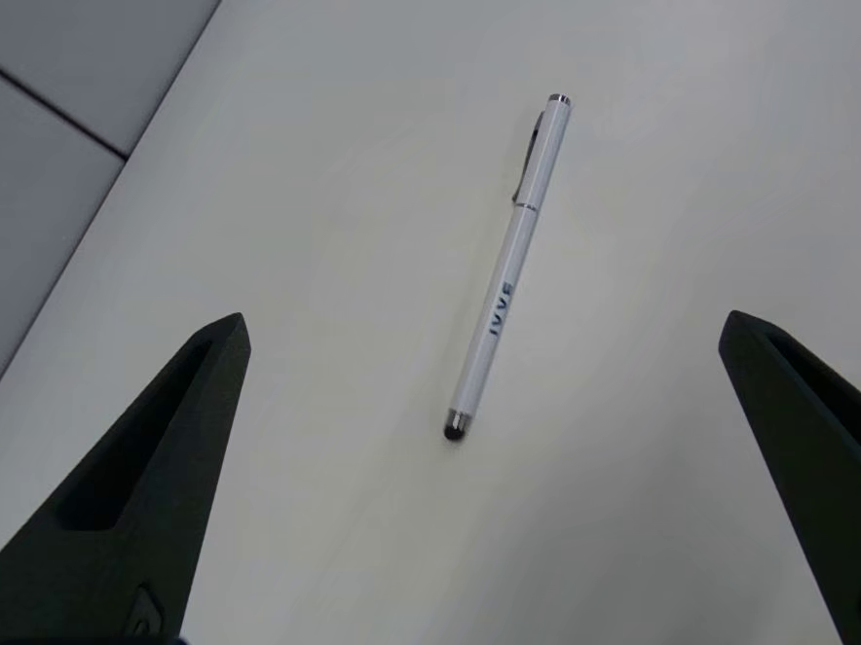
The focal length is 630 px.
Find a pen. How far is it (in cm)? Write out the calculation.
Position in the image: (550, 125)
Edge pixels: (455, 441), (559, 95)
Span in the image = √((559 - 455)² + (441 - 95)²) = 361 px
Real span ≈ 14.2 cm
Distance = focal length × real span / span in the image = 630 × 14.2 / 361 = 24.8 cm
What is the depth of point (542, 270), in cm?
24.6
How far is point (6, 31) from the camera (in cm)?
21.3
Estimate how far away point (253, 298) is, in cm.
26.4
